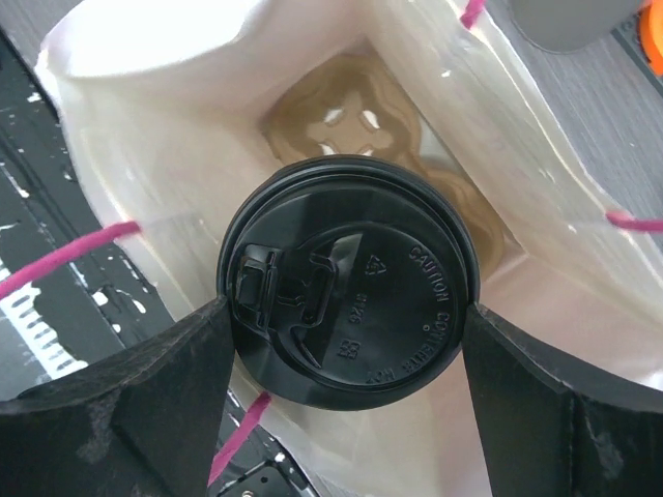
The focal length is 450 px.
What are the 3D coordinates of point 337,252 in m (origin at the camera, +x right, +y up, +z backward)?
(0.002, -0.001, -0.138)

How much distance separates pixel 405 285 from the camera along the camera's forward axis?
0.458ft

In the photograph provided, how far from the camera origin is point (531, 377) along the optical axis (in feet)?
0.282

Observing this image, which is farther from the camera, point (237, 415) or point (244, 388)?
point (237, 415)

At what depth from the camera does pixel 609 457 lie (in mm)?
59

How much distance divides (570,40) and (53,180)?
18.48 inches

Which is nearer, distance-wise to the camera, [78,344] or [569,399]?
[569,399]

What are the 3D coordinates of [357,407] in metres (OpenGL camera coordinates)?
(0.009, -0.054, -0.151)

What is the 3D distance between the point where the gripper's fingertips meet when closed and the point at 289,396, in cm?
3.6

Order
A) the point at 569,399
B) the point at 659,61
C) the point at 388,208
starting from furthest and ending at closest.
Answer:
the point at 659,61
the point at 388,208
the point at 569,399

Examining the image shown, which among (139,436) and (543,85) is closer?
(139,436)

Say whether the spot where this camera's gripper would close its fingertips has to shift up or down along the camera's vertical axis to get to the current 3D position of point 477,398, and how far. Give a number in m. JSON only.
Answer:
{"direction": "down", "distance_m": 0.023}

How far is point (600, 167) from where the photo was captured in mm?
416

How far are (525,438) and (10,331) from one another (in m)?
0.442

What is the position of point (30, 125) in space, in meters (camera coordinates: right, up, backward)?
(-0.255, 0.104, -0.394)

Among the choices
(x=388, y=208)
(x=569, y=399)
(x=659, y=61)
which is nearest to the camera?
(x=569, y=399)

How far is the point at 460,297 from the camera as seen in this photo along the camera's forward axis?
14.0cm

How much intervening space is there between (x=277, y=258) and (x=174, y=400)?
53 millimetres

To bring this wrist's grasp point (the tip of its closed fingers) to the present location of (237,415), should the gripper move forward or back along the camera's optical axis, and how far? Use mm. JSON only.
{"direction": "forward", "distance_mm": 260}

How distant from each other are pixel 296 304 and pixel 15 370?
0.378 m

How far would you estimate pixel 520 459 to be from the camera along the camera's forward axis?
9.2 cm

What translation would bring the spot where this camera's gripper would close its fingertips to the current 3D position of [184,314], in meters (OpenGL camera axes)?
(-0.056, -0.003, -0.007)

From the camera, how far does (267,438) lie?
0.414 meters

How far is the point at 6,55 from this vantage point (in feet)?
1.282

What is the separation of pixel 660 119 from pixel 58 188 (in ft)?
1.844

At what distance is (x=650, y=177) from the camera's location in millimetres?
420
